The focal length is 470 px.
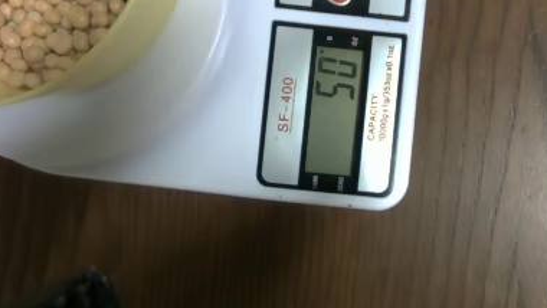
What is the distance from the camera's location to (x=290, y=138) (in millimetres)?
195

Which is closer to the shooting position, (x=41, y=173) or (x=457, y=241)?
(x=457, y=241)

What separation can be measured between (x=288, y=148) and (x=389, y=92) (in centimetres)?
4.8

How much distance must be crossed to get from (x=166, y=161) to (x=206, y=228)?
0.039m

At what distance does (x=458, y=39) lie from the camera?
0.197 m

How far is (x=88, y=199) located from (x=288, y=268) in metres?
0.101

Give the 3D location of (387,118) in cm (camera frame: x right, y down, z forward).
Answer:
(4.8, -1.5, 19.0)

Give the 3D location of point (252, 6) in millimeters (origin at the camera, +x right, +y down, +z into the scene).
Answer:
(-8, -62, 197)

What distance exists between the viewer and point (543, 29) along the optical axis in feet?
0.618

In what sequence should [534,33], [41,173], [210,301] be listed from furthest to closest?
[41,173] → [210,301] → [534,33]

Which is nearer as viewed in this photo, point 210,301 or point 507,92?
point 507,92

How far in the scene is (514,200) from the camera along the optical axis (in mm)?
190

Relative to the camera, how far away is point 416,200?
0.200m

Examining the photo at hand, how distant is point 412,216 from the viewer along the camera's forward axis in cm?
20.0

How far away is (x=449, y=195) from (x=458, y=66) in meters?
0.057

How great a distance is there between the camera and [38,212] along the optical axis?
243 millimetres

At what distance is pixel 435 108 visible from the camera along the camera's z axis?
19.8 cm

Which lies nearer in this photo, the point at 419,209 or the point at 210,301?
the point at 419,209

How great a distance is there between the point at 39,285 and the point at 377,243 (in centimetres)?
16.3

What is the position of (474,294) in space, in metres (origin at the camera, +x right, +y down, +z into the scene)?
(0.086, 0.061, 0.193)

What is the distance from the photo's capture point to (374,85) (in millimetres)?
191

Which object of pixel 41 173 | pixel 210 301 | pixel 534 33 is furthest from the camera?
pixel 41 173

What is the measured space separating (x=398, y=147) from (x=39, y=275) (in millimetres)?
181
